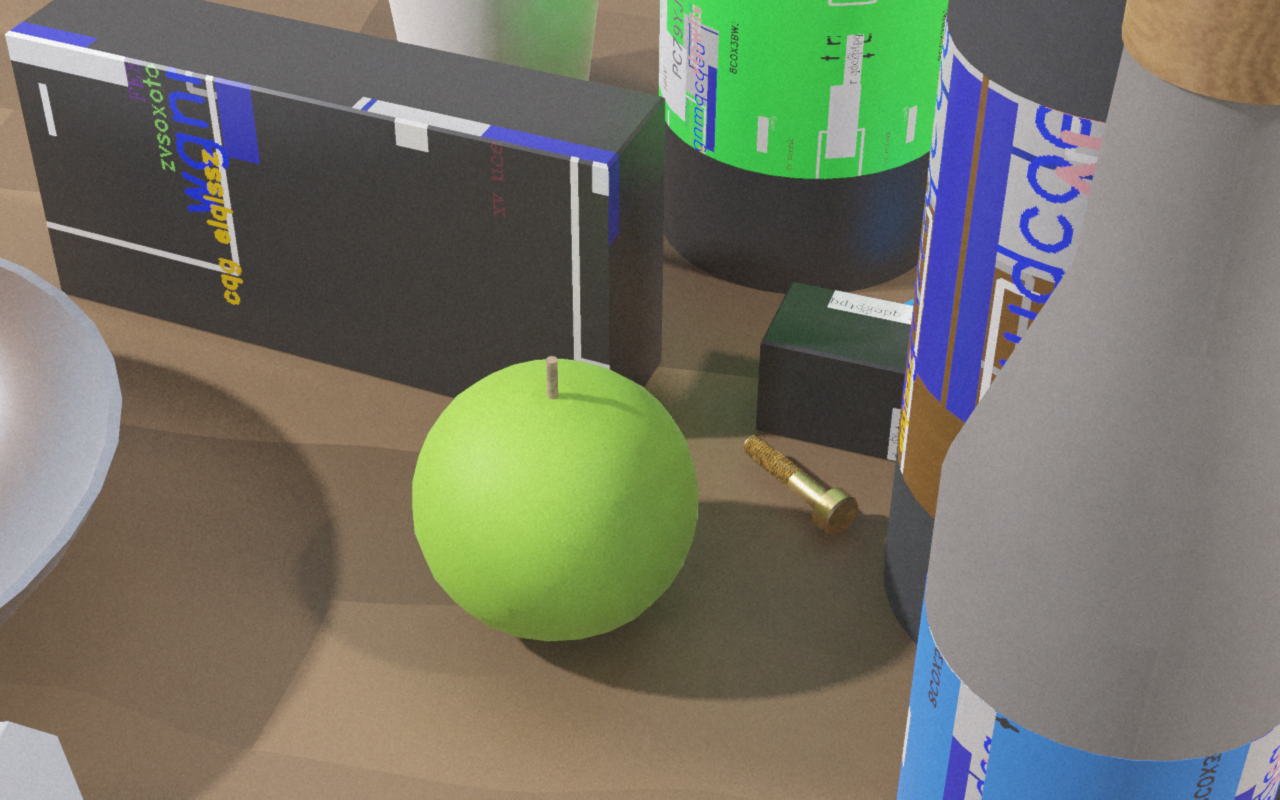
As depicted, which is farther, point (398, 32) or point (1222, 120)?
point (398, 32)

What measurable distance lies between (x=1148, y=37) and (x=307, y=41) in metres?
0.318

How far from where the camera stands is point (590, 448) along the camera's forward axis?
0.422 metres

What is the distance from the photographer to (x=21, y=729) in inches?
8.84

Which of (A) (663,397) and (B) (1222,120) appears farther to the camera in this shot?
(A) (663,397)

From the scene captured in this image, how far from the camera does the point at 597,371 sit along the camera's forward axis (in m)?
0.444

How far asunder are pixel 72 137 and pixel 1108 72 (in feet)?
0.981

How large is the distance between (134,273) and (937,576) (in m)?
0.324

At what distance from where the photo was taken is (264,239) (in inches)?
20.51

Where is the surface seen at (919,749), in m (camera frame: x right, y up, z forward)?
(0.045, -0.056, 0.312)

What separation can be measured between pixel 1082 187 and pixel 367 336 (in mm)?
229

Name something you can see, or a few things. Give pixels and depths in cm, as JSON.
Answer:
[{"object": "box", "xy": [344, 191], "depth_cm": 50.0}]

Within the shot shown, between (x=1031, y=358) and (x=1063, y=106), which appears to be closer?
(x=1031, y=358)

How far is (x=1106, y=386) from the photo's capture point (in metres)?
0.258

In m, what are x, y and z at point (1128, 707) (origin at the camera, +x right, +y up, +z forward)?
(0.069, -0.043, 0.273)

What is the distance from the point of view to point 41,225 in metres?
0.595

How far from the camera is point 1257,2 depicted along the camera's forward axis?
8.73 inches

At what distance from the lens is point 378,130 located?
1.585ft
